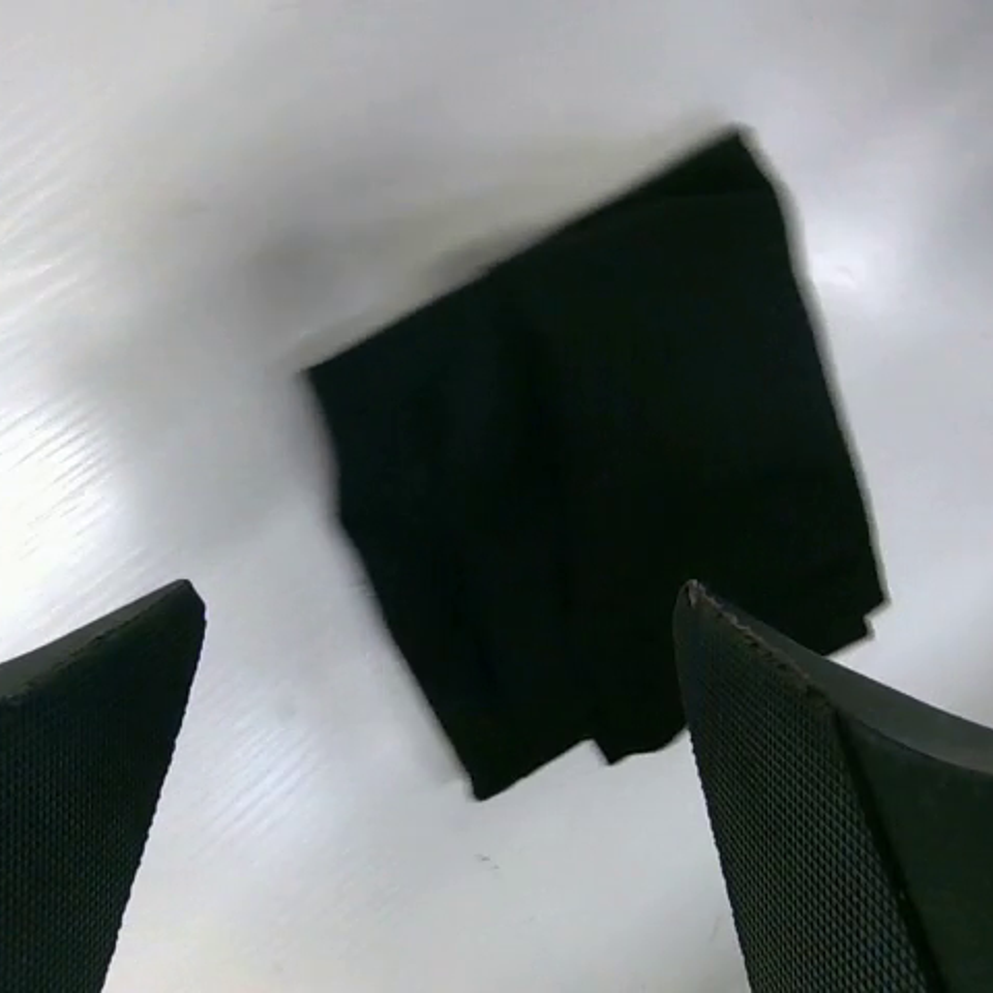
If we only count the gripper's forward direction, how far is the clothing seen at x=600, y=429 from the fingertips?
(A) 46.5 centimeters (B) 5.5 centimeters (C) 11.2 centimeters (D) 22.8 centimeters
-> (C)
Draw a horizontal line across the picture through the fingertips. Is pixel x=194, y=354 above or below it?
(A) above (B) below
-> (A)
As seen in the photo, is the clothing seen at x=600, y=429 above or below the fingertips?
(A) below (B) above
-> (B)
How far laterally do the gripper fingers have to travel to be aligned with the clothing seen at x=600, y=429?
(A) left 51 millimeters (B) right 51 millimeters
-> (B)
